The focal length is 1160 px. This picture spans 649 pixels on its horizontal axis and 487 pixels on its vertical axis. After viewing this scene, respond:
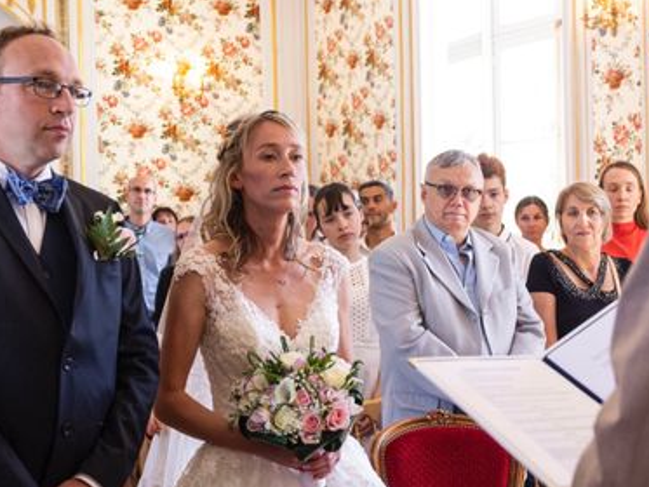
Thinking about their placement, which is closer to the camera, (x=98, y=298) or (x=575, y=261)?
(x=98, y=298)

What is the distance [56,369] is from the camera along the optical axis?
2122 millimetres

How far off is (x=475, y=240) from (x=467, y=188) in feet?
0.61

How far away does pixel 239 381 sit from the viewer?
2561 mm

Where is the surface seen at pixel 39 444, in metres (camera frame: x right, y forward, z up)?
(-0.52, 2.11, -0.36)

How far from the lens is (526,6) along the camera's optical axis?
25.4 ft

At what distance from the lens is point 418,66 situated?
26.8ft

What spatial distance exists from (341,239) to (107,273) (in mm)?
2888

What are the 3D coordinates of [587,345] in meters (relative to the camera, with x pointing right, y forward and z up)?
(0.33, 1.46, -0.13)

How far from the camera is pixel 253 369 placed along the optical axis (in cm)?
254

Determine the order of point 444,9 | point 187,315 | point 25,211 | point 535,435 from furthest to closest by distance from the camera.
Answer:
point 444,9 → point 187,315 → point 25,211 → point 535,435

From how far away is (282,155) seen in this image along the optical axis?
276 centimetres

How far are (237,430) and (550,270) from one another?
1984 millimetres

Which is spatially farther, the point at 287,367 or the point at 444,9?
the point at 444,9

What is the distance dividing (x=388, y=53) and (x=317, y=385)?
627cm

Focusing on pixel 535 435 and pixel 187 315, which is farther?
pixel 187 315

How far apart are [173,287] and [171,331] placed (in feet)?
0.35

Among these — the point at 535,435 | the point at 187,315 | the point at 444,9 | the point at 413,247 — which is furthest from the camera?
the point at 444,9

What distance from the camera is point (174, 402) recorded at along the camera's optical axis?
8.60ft

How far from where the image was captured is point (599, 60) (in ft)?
21.7

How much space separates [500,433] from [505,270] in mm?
2545

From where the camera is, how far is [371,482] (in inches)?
104

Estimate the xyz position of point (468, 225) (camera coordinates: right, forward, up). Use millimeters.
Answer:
(488, 3905, 62)
